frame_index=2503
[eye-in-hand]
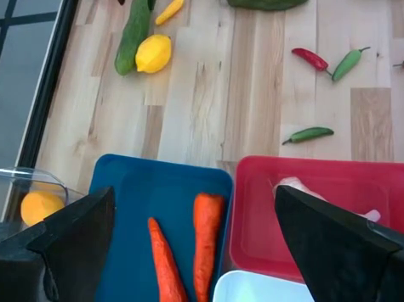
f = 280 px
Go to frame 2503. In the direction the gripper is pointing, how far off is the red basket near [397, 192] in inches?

around 7.1 inches

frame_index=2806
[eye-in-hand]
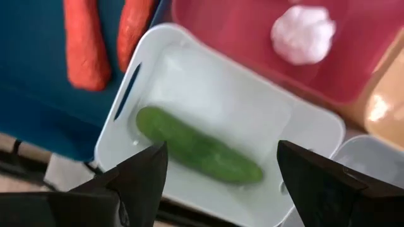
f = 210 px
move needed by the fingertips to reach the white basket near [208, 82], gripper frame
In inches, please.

left 0.2 inches / up 0.4 inches / forward 5.6 inches

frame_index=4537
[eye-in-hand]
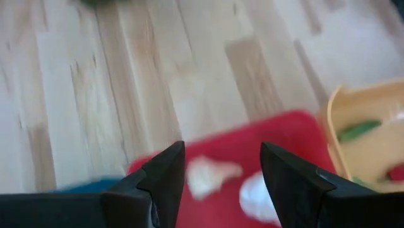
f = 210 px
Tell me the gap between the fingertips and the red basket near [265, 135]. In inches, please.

around 6.0 inches

